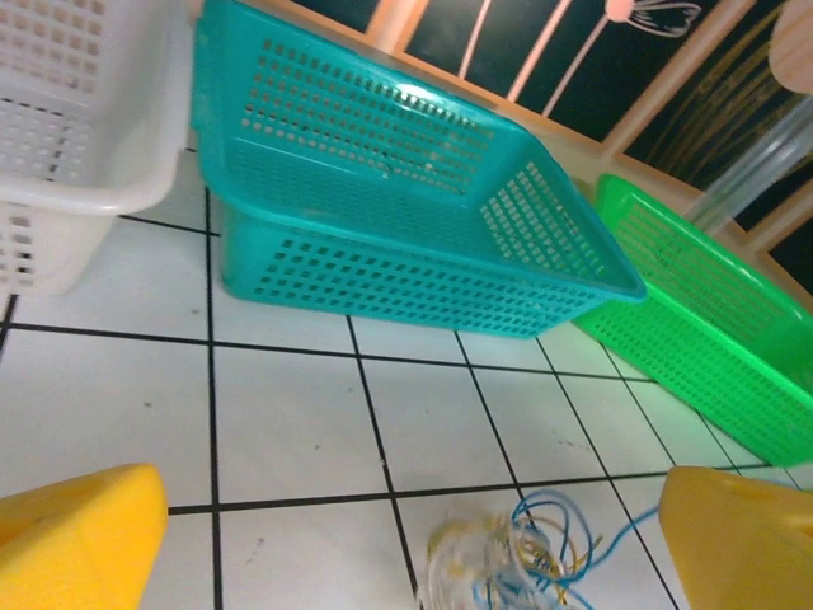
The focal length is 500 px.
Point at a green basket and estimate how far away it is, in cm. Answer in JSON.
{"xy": [715, 333], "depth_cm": 44.3}
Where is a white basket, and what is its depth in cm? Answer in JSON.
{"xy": [94, 70], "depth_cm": 36.7}
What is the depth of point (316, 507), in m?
0.266
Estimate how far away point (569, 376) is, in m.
0.464
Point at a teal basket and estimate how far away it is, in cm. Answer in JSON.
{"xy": [382, 197], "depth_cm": 50.8}
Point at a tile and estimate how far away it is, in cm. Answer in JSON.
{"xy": [295, 428], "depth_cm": 29.1}
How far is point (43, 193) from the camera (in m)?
0.183
